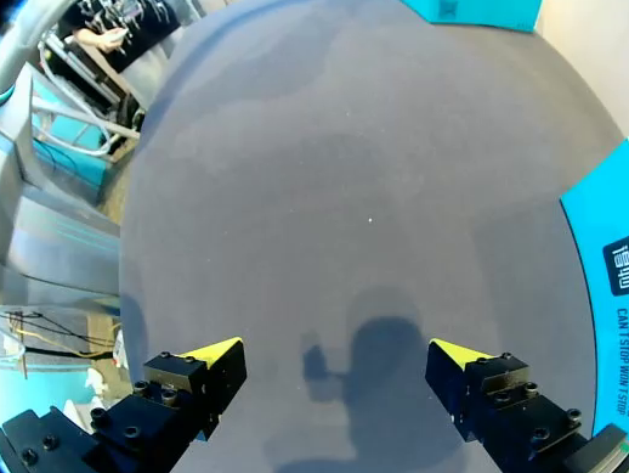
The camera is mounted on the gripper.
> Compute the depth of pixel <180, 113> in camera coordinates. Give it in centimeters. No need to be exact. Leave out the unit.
41
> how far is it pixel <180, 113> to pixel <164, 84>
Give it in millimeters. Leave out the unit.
211
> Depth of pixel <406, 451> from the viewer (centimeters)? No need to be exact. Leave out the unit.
18
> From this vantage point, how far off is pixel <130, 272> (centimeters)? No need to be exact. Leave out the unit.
33
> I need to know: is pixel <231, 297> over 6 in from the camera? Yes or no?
yes
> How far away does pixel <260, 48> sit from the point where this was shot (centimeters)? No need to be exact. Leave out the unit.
41
